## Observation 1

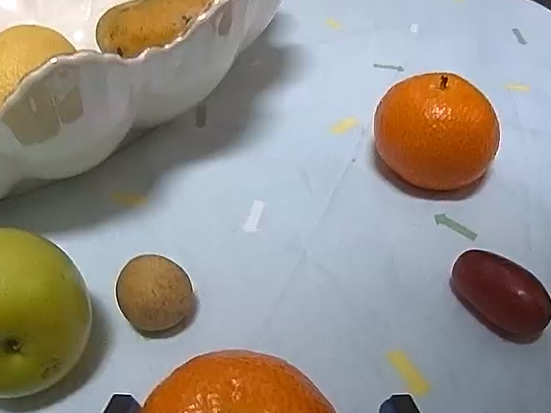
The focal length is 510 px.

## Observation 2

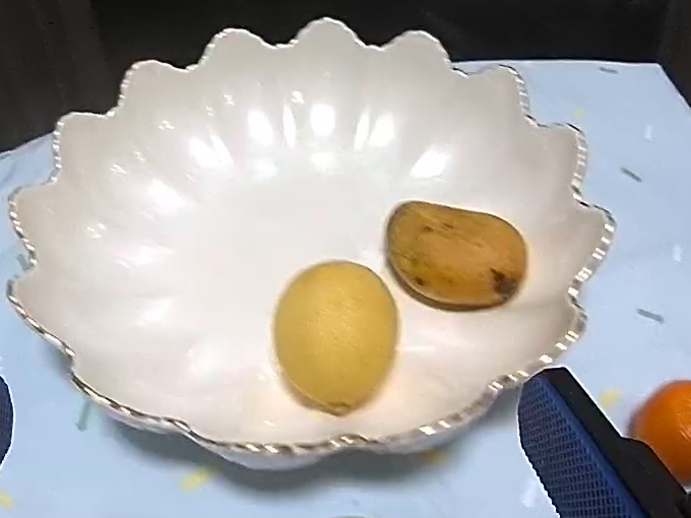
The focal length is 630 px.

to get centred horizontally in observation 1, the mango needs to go right.
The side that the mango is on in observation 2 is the right.
